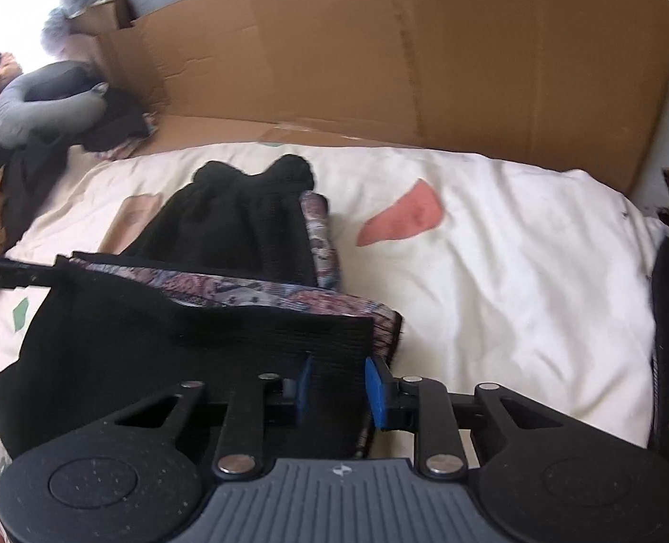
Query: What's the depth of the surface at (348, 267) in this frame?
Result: 28.9cm
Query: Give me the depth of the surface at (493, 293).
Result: 24.6cm
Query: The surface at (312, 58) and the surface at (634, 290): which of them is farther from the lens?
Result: the surface at (312, 58)
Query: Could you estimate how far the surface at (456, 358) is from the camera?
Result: 21.5cm
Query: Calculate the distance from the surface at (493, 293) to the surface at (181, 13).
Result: 60.5cm
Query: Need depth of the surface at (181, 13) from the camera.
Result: 42.8cm
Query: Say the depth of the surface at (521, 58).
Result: 23.7cm
